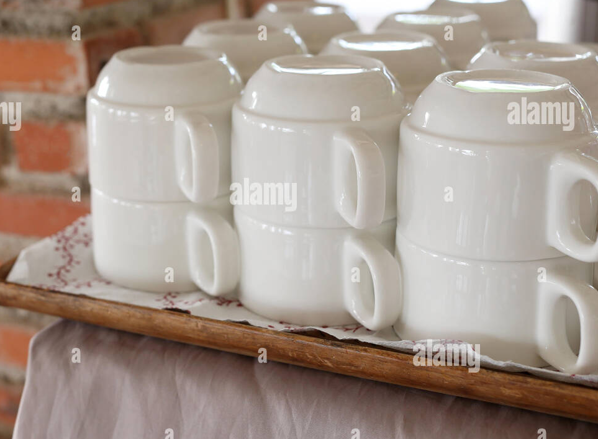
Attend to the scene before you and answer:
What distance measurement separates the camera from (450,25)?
26.9 inches

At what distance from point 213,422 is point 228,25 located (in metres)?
0.34

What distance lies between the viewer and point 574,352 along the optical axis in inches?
19.3

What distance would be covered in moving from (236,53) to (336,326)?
24 centimetres

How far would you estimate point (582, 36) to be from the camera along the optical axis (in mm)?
1113

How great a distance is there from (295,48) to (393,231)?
0.20 meters

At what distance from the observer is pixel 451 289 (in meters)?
0.48

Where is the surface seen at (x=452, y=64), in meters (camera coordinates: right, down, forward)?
(0.12, -0.13, 0.66)

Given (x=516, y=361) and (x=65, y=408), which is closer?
(x=516, y=361)

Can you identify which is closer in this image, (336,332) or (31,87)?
(336,332)

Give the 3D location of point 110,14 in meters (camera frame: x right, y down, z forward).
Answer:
(-0.18, -0.20, 0.77)

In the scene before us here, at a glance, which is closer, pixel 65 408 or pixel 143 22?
pixel 65 408

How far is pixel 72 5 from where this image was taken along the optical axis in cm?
74

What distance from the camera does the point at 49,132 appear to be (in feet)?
2.57

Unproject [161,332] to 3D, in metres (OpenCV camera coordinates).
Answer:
(-0.09, 0.08, 0.55)

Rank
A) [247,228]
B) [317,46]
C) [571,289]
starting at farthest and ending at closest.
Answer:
[317,46] > [247,228] > [571,289]

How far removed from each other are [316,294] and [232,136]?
120 millimetres

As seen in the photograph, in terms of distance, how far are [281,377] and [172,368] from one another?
0.26 ft

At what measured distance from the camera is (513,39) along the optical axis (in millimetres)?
728

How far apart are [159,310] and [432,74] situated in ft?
0.84

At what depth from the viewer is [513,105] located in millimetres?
450

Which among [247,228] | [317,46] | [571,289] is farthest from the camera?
[317,46]

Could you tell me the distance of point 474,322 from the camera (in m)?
0.48
